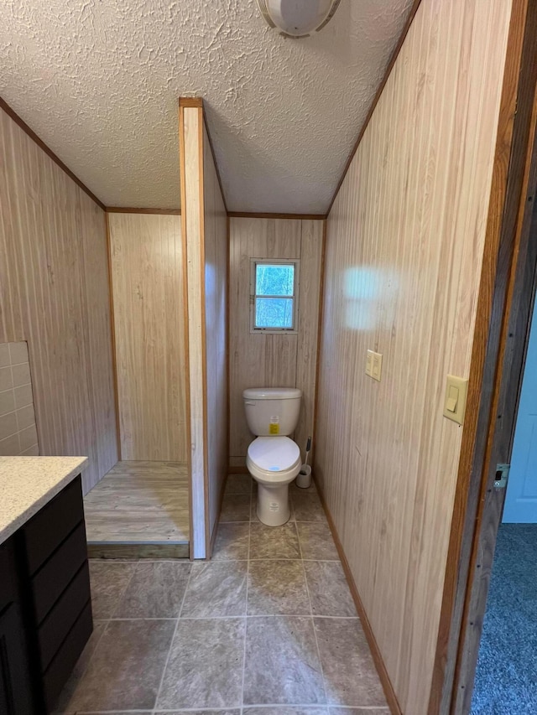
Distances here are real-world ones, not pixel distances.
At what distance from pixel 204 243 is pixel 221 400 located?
1.15 meters

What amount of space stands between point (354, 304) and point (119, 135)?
59.8 inches

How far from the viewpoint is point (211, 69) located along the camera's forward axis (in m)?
1.11

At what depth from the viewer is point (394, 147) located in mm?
1076

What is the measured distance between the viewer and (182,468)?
7.98ft

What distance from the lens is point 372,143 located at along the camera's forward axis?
130cm

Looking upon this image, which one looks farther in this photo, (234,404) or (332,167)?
(234,404)

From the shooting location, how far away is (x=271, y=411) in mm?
2273

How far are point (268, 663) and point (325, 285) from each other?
2.21m

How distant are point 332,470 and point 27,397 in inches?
72.2

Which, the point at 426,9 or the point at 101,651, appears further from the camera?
the point at 101,651

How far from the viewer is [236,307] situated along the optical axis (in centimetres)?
238

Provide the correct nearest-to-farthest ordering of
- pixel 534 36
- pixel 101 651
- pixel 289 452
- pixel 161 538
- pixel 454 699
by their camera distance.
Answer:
pixel 534 36 → pixel 454 699 → pixel 101 651 → pixel 161 538 → pixel 289 452

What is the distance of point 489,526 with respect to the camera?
0.69 metres

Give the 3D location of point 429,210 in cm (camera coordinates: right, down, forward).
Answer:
(48, -44, 85)

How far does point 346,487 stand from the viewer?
1.58 m

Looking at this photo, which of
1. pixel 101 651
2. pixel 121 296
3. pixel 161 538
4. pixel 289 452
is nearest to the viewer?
pixel 101 651

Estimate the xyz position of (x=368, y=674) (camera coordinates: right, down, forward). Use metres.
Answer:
(0.39, 1.25, 1.11)

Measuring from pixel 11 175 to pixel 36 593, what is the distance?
1786 mm

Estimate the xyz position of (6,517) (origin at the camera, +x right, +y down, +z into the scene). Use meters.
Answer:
(-0.70, 0.43, 0.75)

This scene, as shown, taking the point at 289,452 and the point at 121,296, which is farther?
the point at 121,296

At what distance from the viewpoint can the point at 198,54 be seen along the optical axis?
105cm

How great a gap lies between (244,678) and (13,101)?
266cm
